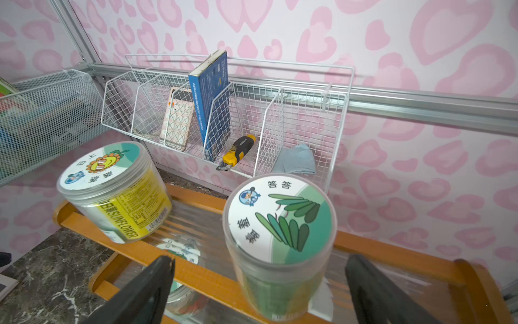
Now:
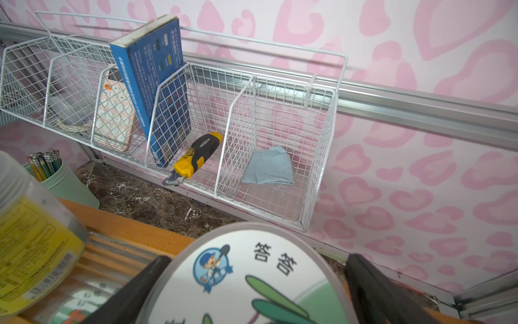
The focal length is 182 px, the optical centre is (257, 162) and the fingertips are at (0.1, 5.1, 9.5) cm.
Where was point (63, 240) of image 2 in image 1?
[163, 198]
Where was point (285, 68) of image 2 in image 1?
[306, 80]
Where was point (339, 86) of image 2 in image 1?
[351, 91]
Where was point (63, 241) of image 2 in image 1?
[163, 199]
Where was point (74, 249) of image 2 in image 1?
[167, 206]
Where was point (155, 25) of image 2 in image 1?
[212, 59]
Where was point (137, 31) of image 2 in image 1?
[202, 64]
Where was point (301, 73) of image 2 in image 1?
[319, 83]
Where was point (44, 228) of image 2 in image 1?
[157, 187]
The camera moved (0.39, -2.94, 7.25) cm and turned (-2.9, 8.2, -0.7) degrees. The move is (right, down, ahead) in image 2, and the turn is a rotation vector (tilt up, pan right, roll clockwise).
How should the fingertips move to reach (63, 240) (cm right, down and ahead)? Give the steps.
In image 1: (163, 198)
Lens distortion: small
Corrected for the turn = (163, 198) rotated by (2.9, -8.2, 0.7) degrees = (128, 190)
Parallax in x = 128 - 63 = 65 px
Pixels from centre = 128 - 257 = -129 px
Depth = (focal length × move right - pixels from centre × move ahead) / parallax = (182 × 0.39 - (-129) × 7.25) / 65 = (70.98 - (-935.25)) / 65 = 1006.23 / 65 = 15.5 cm
Right of the camera ≈ -16.6 cm
Down from the camera ≈ 6.2 cm
Offset = (right, down, depth) - fingertips = (-16.6, 6.2, 15.5) - (0.1, 5.1, 9.5) = (-16.7, 1.1, 6.0) cm
Between the fingers? no
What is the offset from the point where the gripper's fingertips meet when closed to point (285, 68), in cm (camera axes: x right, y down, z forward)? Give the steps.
In image 1: (306, 80)
Lens distortion: small
Corrected for the turn = (306, 80) rotated by (2.9, -8.2, 0.7) degrees = (281, 72)
Parallax in x = 281 - 285 = -4 px, too small to triangulate
Depth by eye ≈ 26.9 cm
Right of the camera ≈ 4.1 cm
Down from the camera ≈ -13.1 cm
Offset = (right, down, depth) - fingertips = (4.1, -13.1, 26.9) - (0.1, 5.1, 9.5) = (4.0, -18.2, 17.4) cm
Between the fingers? no
